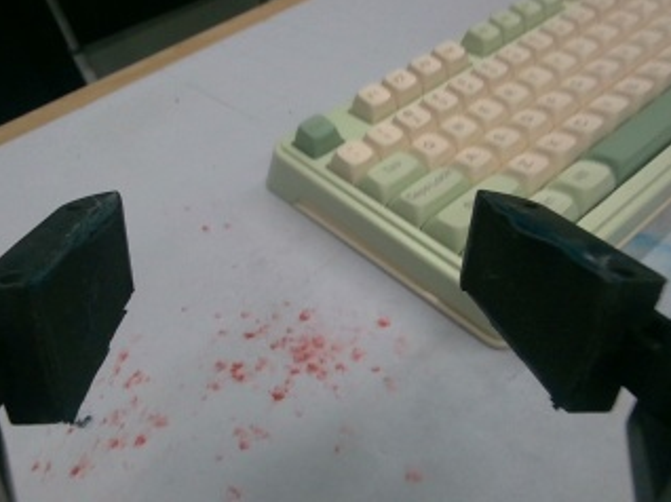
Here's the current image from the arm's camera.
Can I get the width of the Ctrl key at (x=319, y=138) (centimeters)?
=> 2.0 centimeters.
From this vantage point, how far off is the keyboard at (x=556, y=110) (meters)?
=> 0.198 meters.
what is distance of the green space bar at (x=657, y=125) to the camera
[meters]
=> 0.180 meters.
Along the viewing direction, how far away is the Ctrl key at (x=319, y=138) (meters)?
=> 0.212 meters.
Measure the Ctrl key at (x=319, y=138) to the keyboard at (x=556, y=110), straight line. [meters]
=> 0.103 meters.
